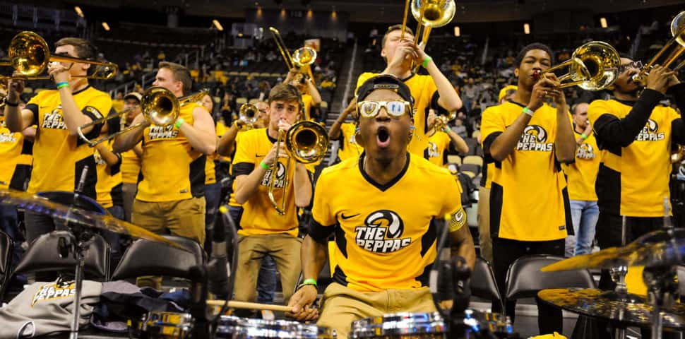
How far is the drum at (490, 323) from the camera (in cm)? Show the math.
Opposite edges: (462, 324), (512, 324)
Actual size ≈ 15.1 cm
Size in the image = 512 − 462 = 50 px
Focal length ≈ 600 px
Depth = focal length × actual size / size in the image = 600 × 15.1 / 50 = 181.2 cm
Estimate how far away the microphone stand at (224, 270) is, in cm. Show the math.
Opposite edges: (224, 207), (224, 313)
Actual size ≈ 31.0 cm
Size in the image = 313 − 207 = 106 px
Depth = focal length × actual size / size in the image = 600 × 31.0 / 106 = 175.5 cm
